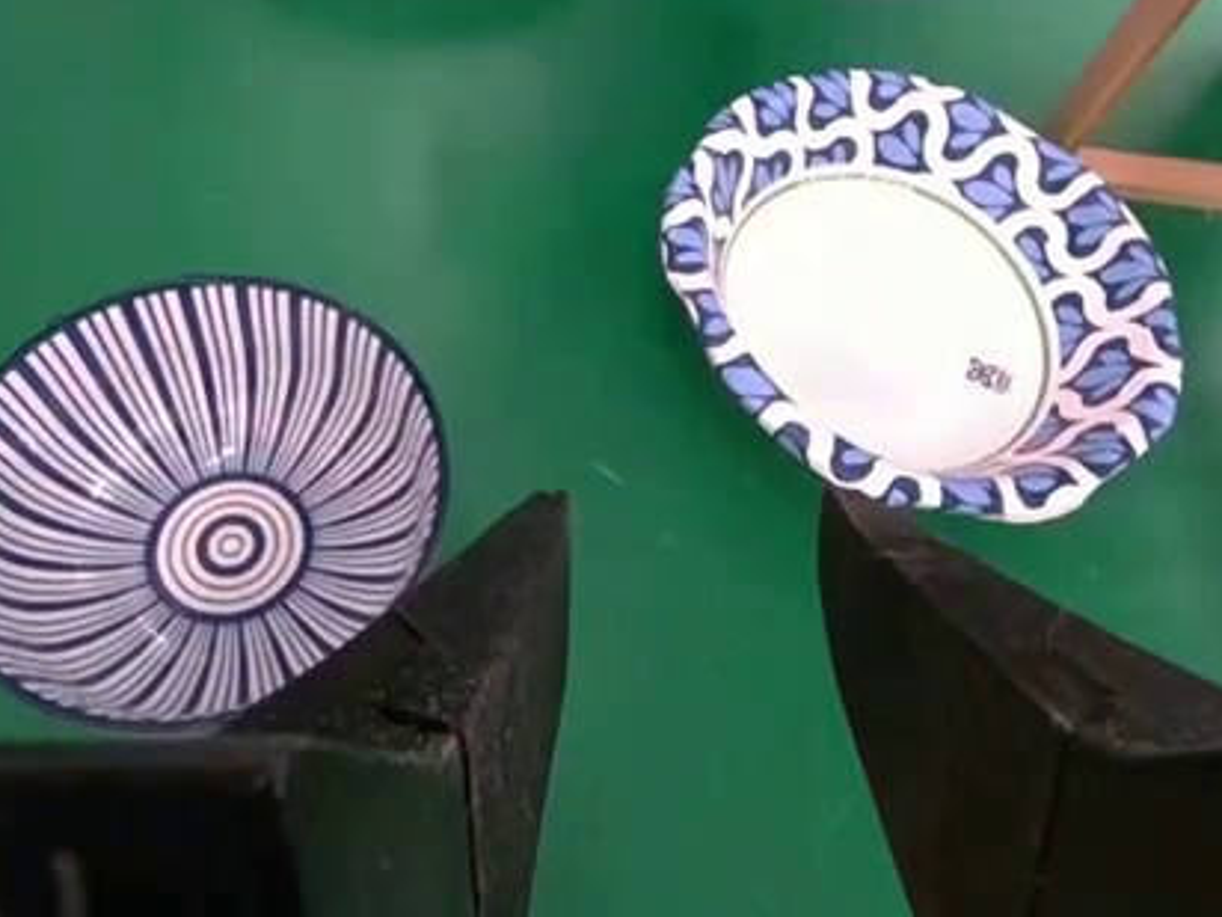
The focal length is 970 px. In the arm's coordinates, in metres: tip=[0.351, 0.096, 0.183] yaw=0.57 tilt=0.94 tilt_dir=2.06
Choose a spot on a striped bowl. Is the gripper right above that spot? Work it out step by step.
Striped bowl: at (188, 497)
Where the gripper would land: (593, 819)
Offset right in the picture: about -0.121 m
Offset up in the picture: about 0.079 m
Picture right, in the arm's axes = (cos(yaw), sin(yaw)) = (cos(0.57), sin(0.57)) = (0.842, 0.540)
Picture up, in the arm's axes = (-sin(yaw), cos(yaw)) = (-0.540, 0.842)
Move = offset right * picture right + offset up * picture up = -0.121 * (0.842, 0.540) + 0.079 * (-0.540, 0.842) = (-0.145, 0.001) m
New position = tip + move = (0.351, 0.096) + (-0.145, 0.001) = (0.206, 0.097) m
Distance to move = sqrt((-0.145)^2 + 0.001^2) = 0.145 m
Lined up (within 0.02 m)? 0.145 >= 0.02, so no
